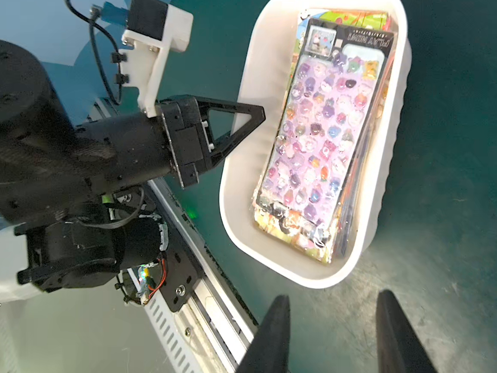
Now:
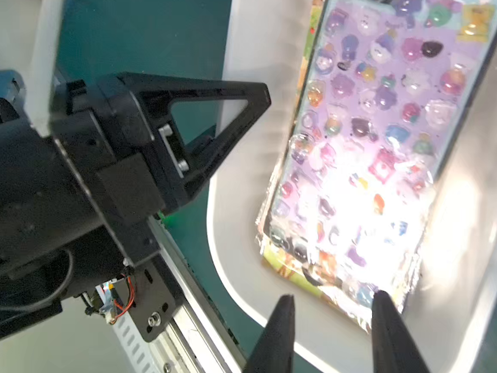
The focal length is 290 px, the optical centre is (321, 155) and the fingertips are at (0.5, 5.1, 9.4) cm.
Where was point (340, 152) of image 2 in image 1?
[304, 145]
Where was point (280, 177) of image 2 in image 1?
[269, 160]
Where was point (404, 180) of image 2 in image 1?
[337, 157]
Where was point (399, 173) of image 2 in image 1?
[335, 153]
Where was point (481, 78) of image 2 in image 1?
[373, 97]
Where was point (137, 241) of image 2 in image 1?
[188, 172]
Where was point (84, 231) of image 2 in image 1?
[158, 172]
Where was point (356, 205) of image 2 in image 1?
[312, 176]
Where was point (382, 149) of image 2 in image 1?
[326, 140]
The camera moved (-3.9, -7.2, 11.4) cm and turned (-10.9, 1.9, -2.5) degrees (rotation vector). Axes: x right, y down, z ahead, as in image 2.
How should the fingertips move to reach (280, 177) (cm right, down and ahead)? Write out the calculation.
In image 1: (269, 160)
Lens distortion: small
Corrected for the turn = (269, 160) rotated by (10.9, -1.9, 2.5) degrees = (259, 102)
Shift in y = 102 − 177 = -75 px
Pixels from centre = 102 − 155 = -53 px
Depth = (focal length × move down − pixels from centre × move ahead) / shift = (290 × (-7.2) − (-53) × 11.4) / (-75) = (-2088 − (-604.2)) / (-75) = -1483.8 / (-75) = 19.8 cm
Right of the camera = (x − centre x) × depth / focal length = (280 − 321) × 19.8 / 290 = -2.8 cm
Down from the camera = (y − centre y) × depth / focal length = (177 − 155) × 19.8 / 290 = 1.5 cm
Offset = (right, down, depth) − fingertips = (-2.8, 1.5, 19.8) − (0.5, 5.1, 9.4) = (-3.3, -3.6, 10.4) cm
Between the fingers? no
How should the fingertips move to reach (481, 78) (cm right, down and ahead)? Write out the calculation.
In image 1: (373, 97)
Lens distortion: small
Corrected for the turn = (373, 97) rotated by (10.9, -1.9, 2.5) degrees = (370, 39)
Shift in x = 370 − 481 = -111 px
Pixels from centre = 370 − 321 = 49 px
Depth = (focal length × move right − pixels from centre × move ahead) / shift = (290 × (-3.9) − 49 × 11.4) / (-111) = (-1131 − 558.6) / (-111) = -1689.6 / (-111) = 15.2 cm
Right of the camera ≈ 8.4 cm
Down from the camera ≈ -3.8 cm
Offset = (right, down, depth) − fingertips = (8.4, -3.8, 15.2) − (0.5, 5.1, 9.4) = (7.9, -8.9, 5.8) cm
Between the fingers? no
